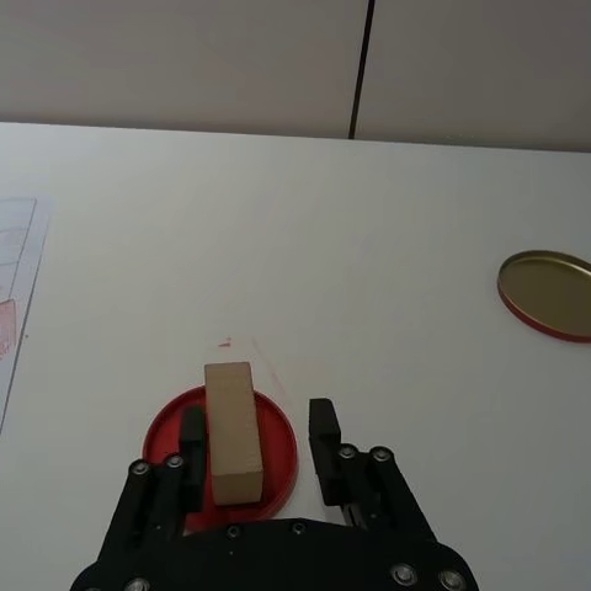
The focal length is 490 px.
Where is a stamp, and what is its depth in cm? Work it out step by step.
Position in the image: (233, 431)
Edge pixels: (229, 363), (239, 503)
Apparent size = √((239 - 229)² + (503 - 363)²) = 140 px
True size ≈ 5.3 cm
Distance from the camera = focal length · true size / apparent size = 490 · 5.3 / 140 = 18.6 cm
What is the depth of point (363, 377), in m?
0.241
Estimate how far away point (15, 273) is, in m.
0.287
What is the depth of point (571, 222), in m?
0.309
